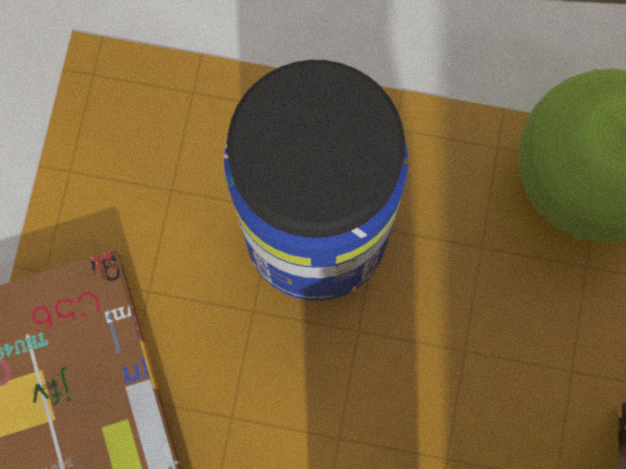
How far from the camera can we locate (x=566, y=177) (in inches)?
16.71

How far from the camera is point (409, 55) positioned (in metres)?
0.493

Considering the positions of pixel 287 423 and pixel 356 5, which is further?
pixel 356 5

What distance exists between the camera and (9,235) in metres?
0.477

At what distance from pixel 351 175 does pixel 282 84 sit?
0.120 feet

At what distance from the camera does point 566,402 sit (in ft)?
1.512

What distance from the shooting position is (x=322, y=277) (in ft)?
1.337

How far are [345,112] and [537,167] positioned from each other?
11.8 cm

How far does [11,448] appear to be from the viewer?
1.464 feet

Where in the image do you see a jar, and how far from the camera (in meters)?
(316, 176), 0.341 meters

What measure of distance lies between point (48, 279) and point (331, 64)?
0.176 m

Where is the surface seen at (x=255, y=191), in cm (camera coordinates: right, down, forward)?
(-1.8, -1.3, 34.0)

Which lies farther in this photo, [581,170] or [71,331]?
[71,331]

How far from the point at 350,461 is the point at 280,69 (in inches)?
7.15

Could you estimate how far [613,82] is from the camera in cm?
42.8

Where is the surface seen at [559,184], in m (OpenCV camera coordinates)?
(0.094, -0.019, 0.427)

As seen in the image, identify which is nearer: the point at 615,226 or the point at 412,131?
the point at 615,226

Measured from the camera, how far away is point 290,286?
0.438 metres
